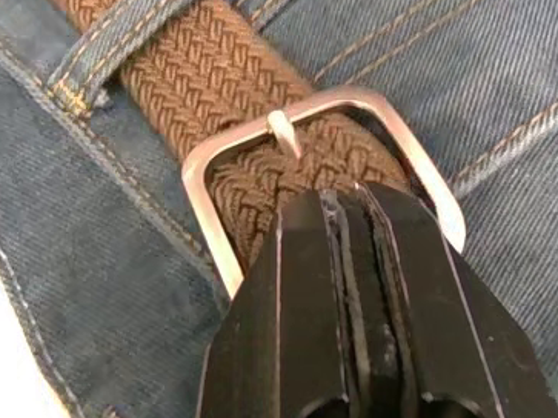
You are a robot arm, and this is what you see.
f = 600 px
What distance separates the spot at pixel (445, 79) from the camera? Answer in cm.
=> Roughly 11.0 cm from the viewpoint.
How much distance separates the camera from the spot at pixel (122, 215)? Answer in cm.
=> 11.1 cm from the camera.
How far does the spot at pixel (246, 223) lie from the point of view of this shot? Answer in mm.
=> Approximately 96 mm.
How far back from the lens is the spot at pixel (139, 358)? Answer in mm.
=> 102 mm or so.
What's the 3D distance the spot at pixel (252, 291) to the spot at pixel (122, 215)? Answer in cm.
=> Somewhere around 4.9 cm.
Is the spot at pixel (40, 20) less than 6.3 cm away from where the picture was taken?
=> No.
